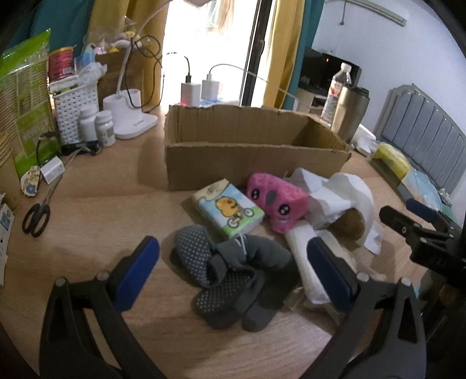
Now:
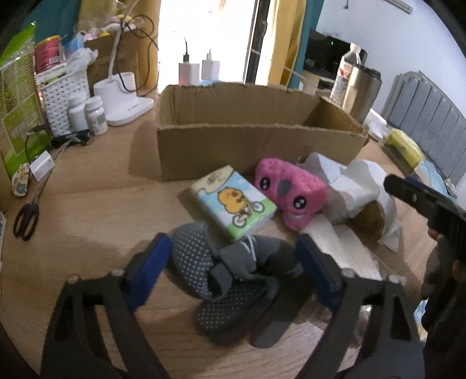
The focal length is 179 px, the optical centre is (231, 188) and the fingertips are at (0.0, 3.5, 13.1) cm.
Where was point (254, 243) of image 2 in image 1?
[245, 240]
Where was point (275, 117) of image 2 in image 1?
[265, 136]
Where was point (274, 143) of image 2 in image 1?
[263, 160]
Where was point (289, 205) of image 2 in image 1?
[275, 211]
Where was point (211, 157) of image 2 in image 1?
[210, 171]
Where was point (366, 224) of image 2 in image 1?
[346, 229]
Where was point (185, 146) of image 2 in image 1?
[189, 161]
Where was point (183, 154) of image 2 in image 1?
[188, 168]
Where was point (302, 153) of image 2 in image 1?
[289, 168]
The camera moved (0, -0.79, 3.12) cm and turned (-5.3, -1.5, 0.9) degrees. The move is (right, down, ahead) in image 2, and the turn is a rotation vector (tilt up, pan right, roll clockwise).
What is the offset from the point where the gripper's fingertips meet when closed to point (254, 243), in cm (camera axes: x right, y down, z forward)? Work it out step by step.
In image 1: (245, 240)
Lens distortion: small
Without the rotation = (245, 240) rotated by (5.3, 1.5, -0.9) degrees = (250, 222)
Parallax in y = 222 − 243 = -21 px
Pixels from centre = 222 − 188 = 34 px
Depth = (focal length × move down − pixels from centre × move ahead) ÷ parallax = (179 × (-0.79) − 34 × 3.12) ÷ (-21) = (-141.41 − 106.08) ÷ (-21) = -247.49 ÷ (-21) = 11.8 cm
Right of the camera = (x − centre x) × depth ÷ focal length = (254 − 231) × 11.8 ÷ 179 = 1.5 cm
Down from the camera = (y − centre y) × depth ÷ focal length = (243 − 188) × 11.8 ÷ 179 = 3.6 cm
From the fingertips = (right, down, depth) − fingertips = (1.5, 3.6, 11.8) − (0.0, 3.5, 13.1) = (1.5, 0.1, -1.3) cm
Would closing now pinch that exact spot? yes
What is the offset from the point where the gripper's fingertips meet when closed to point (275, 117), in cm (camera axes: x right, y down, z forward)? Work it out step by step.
In image 1: (265, 136)
Lens distortion: small
Without the rotation = (265, 136) rotated by (5.3, 1.5, -0.9) degrees = (270, 117)
Parallax in x = 270 − 275 = -5 px, too small to triangulate
Estimated depth ≈ 26.9 cm
Right of the camera ≈ 7.1 cm
Down from the camera ≈ -11.6 cm
From the fingertips = (right, down, depth) − fingertips = (7.1, -11.6, 26.9) − (0.0, 3.5, 13.1) = (7.1, -15.1, 13.8) cm
Would closing now pinch that exact spot? no
